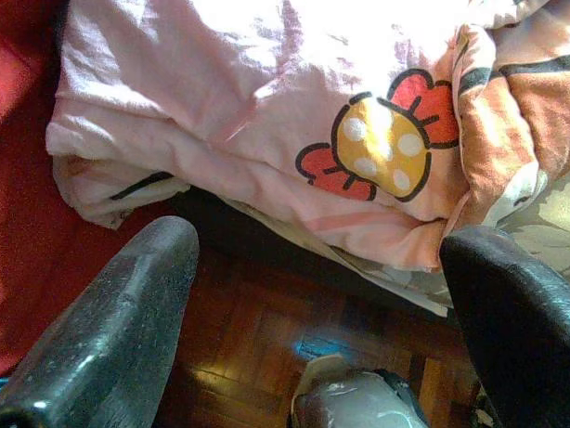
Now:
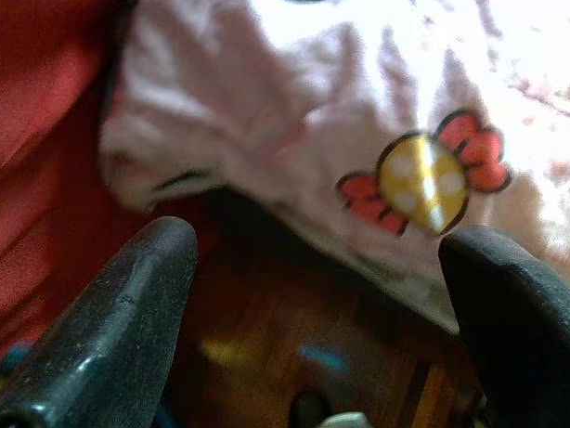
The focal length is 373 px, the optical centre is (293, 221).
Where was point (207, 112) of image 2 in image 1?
[154, 101]
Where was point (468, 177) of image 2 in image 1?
[426, 136]
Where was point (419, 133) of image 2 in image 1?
[369, 95]
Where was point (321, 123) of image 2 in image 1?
[271, 97]
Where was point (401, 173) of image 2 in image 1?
[357, 137]
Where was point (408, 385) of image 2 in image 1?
hidden
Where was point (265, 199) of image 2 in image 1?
[226, 188]
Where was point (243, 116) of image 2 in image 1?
[192, 101]
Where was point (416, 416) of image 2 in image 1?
hidden
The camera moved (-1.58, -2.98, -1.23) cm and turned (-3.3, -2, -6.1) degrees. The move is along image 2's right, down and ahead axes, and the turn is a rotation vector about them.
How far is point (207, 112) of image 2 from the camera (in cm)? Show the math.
In image 1: (154, 101)
Lens distortion: small
With the camera's turn undone = (154, 101) rotated by (3.3, 2, 6.1) degrees = (181, 65)
Disparity in y = 65 − 112 = -47 px
Pixels from centre = 65 − 221 = -156 px
Depth = (focal length × move down − pixels from centre × move ahead) ÷ disparity = (373 × (-2.98) − (-156) × (-1.23)) ÷ (-47) = (-1111.54 − 191.88) ÷ (-47) = -1303.42 ÷ (-47) = 27.7 cm
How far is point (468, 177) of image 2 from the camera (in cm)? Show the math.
In image 1: (426, 136)
Lens distortion: small
With the camera's turn undone = (426, 136) rotated by (3.3, 2, 6.1) degrees = (453, 128)
Disparity in y = 128 − 177 = -49 px
Pixels from centre = 128 − 221 = -93 px
Depth = (focal length × move down − pixels from centre × move ahead) ÷ disparity = (373 × (-2.98) − (-93) × (-1.23)) ÷ (-49) = (-1111.54 − 114.39) ÷ (-49) = -1225.93 ÷ (-49) = 25.0 cm
